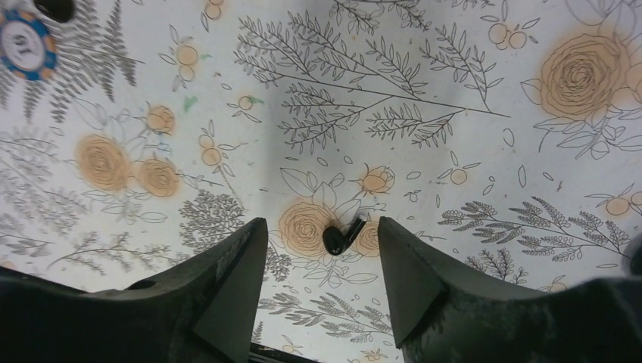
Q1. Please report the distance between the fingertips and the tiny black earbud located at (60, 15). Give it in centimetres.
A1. Distance is 19.6 cm.

